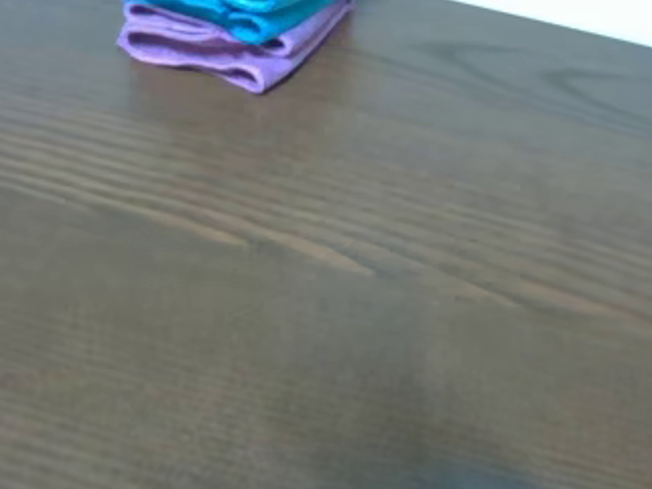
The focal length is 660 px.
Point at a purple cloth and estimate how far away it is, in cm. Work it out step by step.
Pixel: (167, 39)
Endpoints: (127, 51), (320, 44)
Size in pixels = sqrt((320 - 127)**2 + (51 - 44)**2) = 193 px
Physical size ~ 12.4 cm
Distance = focal length * physical size / size in pixels = 660 * 12.4 / 193 = 42.4 cm
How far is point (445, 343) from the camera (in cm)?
29.8
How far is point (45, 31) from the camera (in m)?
0.423
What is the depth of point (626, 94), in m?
0.491
